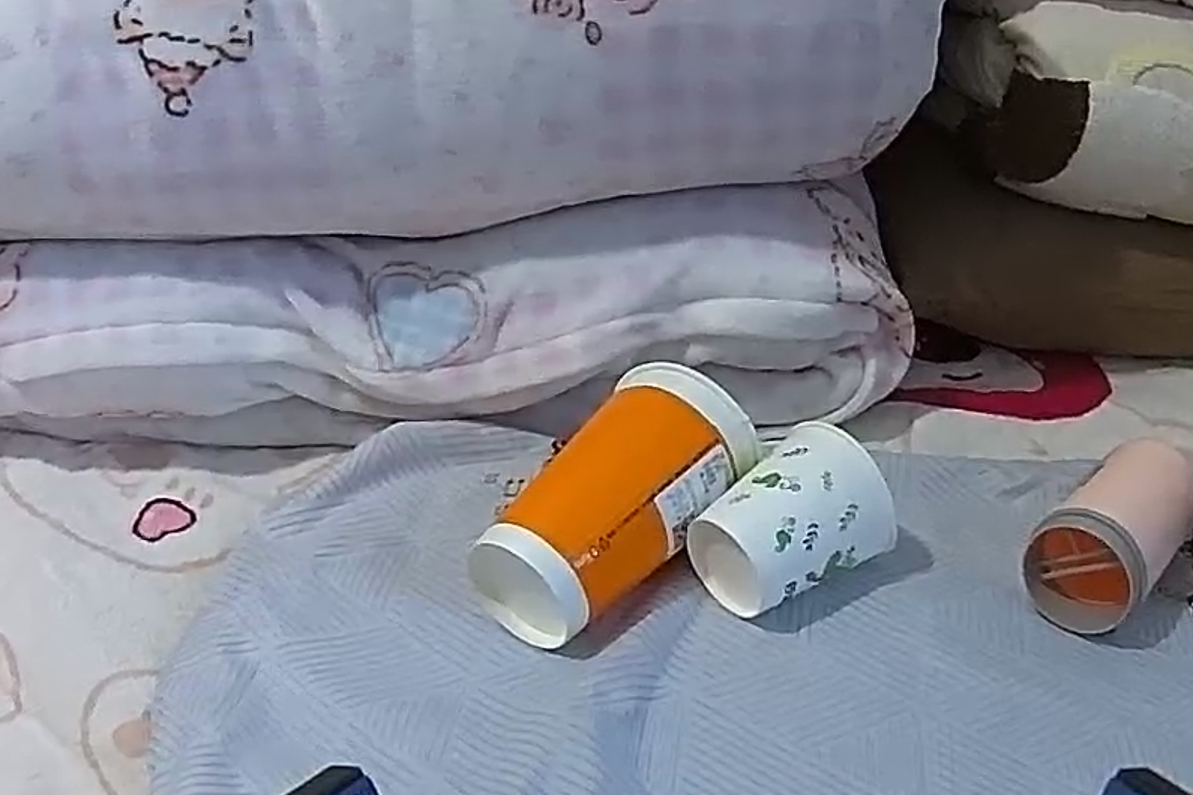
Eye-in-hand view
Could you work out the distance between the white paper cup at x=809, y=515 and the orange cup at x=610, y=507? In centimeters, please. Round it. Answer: around 9 centimeters
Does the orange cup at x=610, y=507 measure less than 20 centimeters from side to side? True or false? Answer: true
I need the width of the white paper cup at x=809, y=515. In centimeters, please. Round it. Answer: around 6 centimeters
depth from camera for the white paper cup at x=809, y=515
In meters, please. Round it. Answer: around 0.50 meters
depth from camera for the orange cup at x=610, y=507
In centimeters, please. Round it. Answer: around 49 centimeters
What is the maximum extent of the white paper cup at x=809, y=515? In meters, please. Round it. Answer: around 0.10 meters
